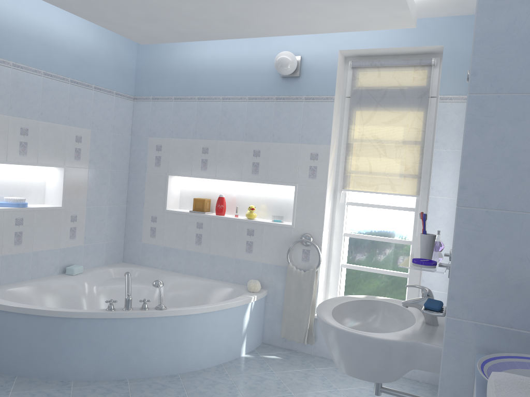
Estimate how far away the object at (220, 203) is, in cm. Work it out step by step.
Edge pixels: (221, 194), (220, 215)
Actual span ≈ 19.0 cm
Apparent span = √((221 - 220)² + (215 - 194)²) = 21 px
Focal length ≈ 460 px
Distance from the camera = focal length · actual span / apparent span = 460 · 19.0 / 21 = 416.2 cm
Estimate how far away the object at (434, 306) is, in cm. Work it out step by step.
Edge pixels: (424, 303), (443, 307)
Actual span ≈ 7.0 cm
Apparent span = √((443 - 424)² + (307 - 303)²) = 19 px
Distance from the camera = focal length · actual span / apparent span = 460 · 7.0 / 19 = 169.5 cm
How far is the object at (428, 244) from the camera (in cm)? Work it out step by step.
Edge pixels: (428, 233), (426, 258)
Actual span ≈ 9.6 cm
Apparent span = √((428 - 426)² + (258 - 233)²) = 25 px
Distance from the camera = focal length · actual span / apparent span = 460 · 9.6 / 25 = 176.6 cm
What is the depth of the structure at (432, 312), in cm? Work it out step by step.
Edge pixels: (421, 311), (446, 311)
Actual span ≈ 9.0 cm
Apparent span = 446 - 421 = 25 px
Distance from the camera = focal length · actual span / apparent span = 460 · 9.0 / 25 = 165.6 cm
